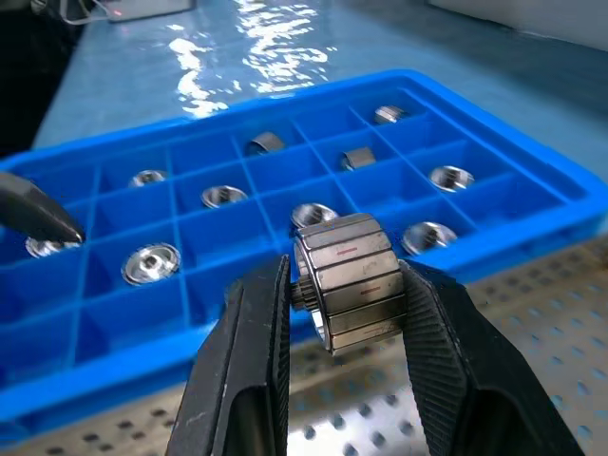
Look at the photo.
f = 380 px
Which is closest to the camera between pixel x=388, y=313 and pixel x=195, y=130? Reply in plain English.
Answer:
It looks like pixel x=388, y=313 is nearer.
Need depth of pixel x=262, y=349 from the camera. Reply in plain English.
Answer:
About 64 millimeters.
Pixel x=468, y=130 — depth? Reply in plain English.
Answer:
275 millimeters.
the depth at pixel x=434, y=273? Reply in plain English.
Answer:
About 85 millimeters.
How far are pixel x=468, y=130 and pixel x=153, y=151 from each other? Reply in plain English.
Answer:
Estimated: 244 millimeters.
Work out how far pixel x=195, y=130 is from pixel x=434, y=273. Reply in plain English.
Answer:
Around 266 millimeters.
